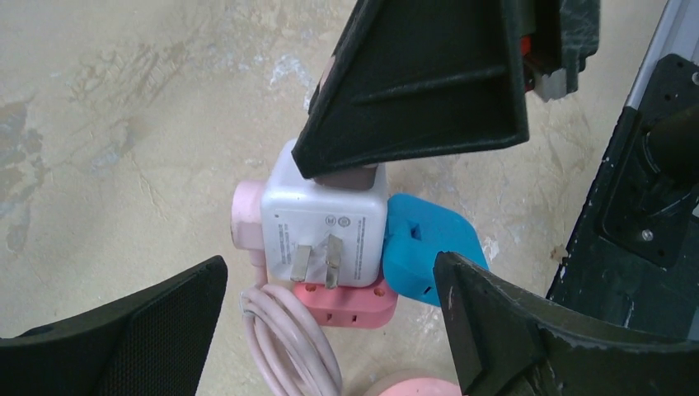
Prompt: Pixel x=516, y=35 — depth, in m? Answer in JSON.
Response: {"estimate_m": 0.091}

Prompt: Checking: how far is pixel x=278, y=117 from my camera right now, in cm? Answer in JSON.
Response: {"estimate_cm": 29.2}

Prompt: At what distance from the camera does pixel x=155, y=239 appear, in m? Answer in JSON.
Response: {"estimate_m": 0.262}

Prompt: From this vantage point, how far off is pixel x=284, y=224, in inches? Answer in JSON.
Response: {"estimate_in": 6.2}

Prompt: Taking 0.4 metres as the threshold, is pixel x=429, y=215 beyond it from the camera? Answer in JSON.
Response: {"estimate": false}

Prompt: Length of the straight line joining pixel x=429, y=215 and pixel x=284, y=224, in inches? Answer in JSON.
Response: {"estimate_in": 3.1}

